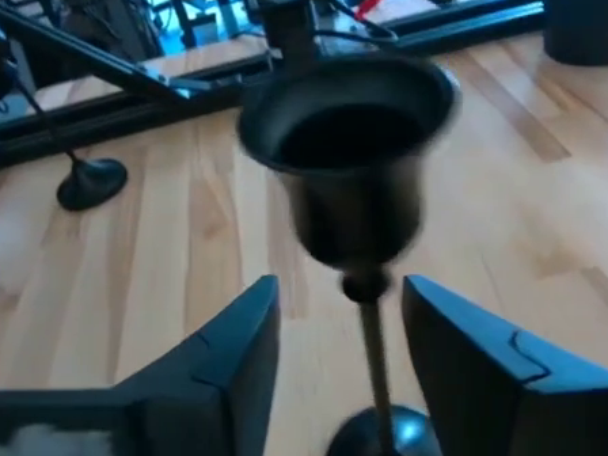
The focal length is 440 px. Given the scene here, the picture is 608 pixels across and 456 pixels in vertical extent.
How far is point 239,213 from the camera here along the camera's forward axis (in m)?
0.36

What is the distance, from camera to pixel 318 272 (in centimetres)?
30.4

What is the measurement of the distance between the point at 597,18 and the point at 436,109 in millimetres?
420

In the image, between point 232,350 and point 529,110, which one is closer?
point 232,350

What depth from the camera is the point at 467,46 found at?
47.8 cm

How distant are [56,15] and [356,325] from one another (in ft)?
5.20

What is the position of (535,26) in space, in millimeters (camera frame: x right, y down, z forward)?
(252, -219, 470)

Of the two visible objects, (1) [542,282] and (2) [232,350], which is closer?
(2) [232,350]

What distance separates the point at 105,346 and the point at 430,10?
49.4 cm

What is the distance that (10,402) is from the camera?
34 millimetres

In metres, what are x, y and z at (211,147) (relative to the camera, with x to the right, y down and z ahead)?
(-0.093, -0.081, 0.440)

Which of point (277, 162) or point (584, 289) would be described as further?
point (584, 289)

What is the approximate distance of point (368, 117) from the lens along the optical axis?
2.88 inches

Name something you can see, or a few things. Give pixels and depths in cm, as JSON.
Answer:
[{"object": "cup", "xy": [349, 132], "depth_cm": 7.4}]

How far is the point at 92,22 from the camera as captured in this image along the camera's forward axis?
1.41 metres

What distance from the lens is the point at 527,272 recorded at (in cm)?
27.2

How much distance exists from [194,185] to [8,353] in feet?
0.62

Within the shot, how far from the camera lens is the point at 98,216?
0.40 meters
